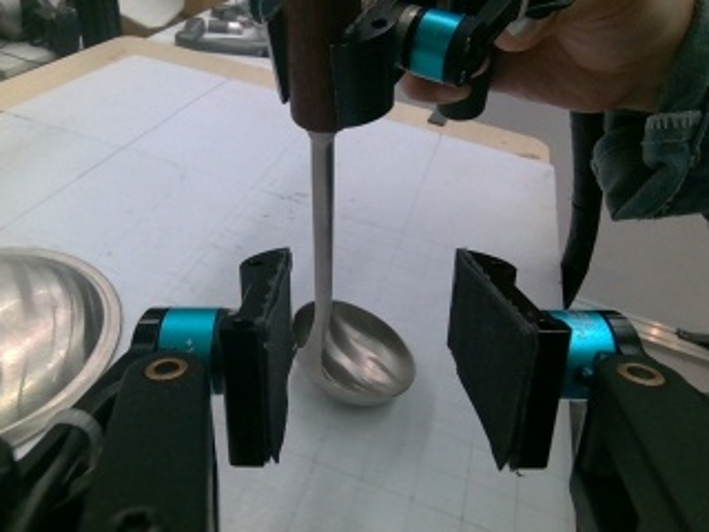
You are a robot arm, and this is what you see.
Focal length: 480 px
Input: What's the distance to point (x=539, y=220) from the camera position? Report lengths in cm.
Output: 42.0 centimetres
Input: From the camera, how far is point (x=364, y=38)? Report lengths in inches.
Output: 4.1 inches
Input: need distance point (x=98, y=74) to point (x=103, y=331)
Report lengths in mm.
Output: 377 millimetres
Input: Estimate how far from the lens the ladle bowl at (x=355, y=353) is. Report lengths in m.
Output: 0.251 metres
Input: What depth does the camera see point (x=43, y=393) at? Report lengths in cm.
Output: 22.4 centimetres
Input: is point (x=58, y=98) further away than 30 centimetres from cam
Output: yes
